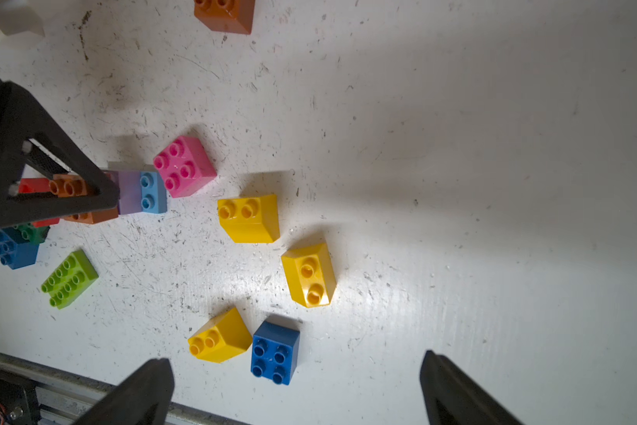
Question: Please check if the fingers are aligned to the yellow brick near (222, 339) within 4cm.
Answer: no

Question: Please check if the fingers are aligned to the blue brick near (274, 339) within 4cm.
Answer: no

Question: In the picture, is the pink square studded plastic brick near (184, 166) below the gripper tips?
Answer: No.

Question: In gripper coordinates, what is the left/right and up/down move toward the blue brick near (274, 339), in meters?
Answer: The sideways and vertical offset from the gripper's axis to the blue brick near (274, 339) is 0.013m to the left and 0.066m down.

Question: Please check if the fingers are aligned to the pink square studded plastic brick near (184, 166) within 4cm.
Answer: no

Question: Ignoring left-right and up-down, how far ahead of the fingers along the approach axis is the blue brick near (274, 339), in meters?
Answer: Depth-wise, along the approach, the blue brick near (274, 339) lies in front of the fingers by 0.074m.

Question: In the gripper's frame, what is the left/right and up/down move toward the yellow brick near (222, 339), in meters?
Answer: To center the yellow brick near (222, 339) on the tool axis, the gripper moves 0.051m to the left and 0.066m down.

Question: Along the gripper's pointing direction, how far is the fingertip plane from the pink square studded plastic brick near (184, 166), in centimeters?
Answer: The axial distance from the jaws to the pink square studded plastic brick near (184, 166) is 11.8cm.

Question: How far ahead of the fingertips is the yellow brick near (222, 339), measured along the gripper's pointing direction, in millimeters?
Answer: Moving straight along its axis, the tool tip reaches the level of the yellow brick near (222, 339) after 73mm.

